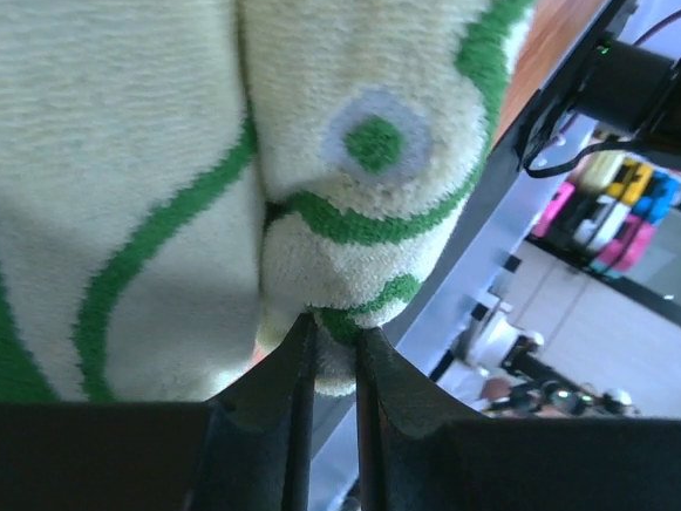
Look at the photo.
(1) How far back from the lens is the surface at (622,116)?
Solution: Roughly 372 mm
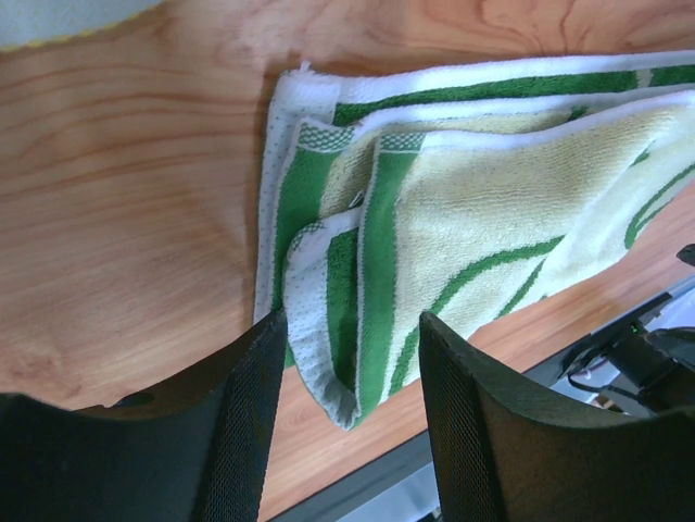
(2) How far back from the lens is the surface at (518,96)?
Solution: Roughly 148 mm
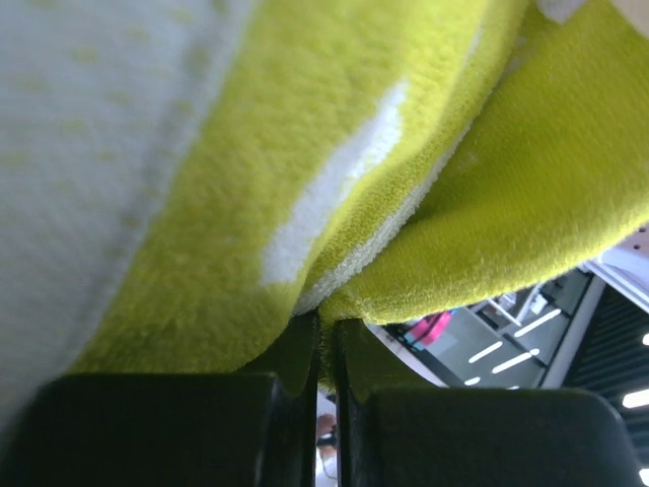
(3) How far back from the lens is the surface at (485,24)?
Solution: Roughly 77 mm
